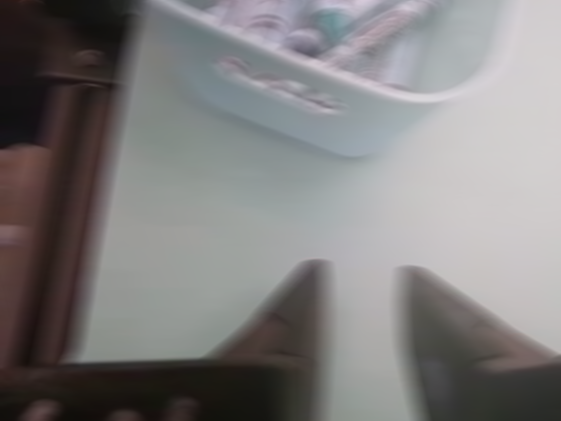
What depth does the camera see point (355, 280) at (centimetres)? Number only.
14
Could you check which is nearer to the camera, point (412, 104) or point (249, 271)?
point (412, 104)
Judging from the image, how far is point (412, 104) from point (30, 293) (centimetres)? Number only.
12
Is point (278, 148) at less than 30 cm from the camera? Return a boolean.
True
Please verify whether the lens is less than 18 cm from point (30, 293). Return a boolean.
True
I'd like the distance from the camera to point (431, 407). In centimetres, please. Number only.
8
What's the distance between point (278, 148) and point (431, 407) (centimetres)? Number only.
10
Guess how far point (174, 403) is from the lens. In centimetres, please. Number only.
4
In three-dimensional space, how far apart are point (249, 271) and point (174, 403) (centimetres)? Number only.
10
